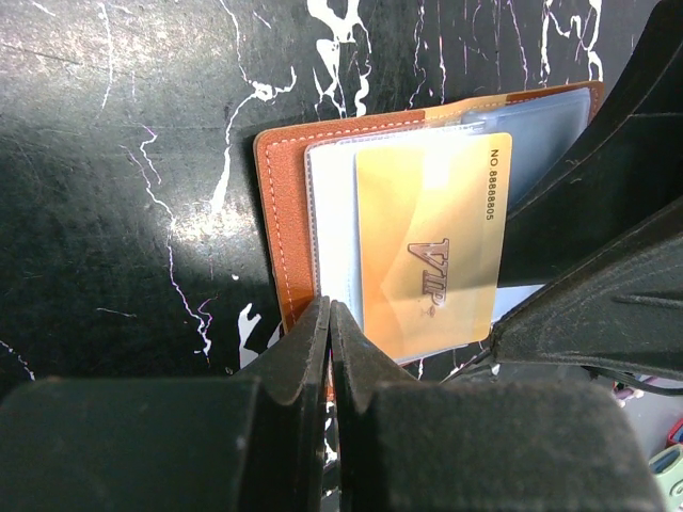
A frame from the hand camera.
For this image, determine the depth of the counter at x=129, y=160. In centimeters, please.
Answer:
10.7 centimetres.
For this image, determine the depth of the point at x=391, y=278. In centimeters, please.
Answer:
15.3 centimetres.
For this image, determine the depth of the gold card at x=432, y=257. In centimeters, please.
Answer:
15.2 centimetres.
For this image, determine the depth of the holder at x=283, y=224. In centimeters, please.
Answer:
13.3 centimetres.
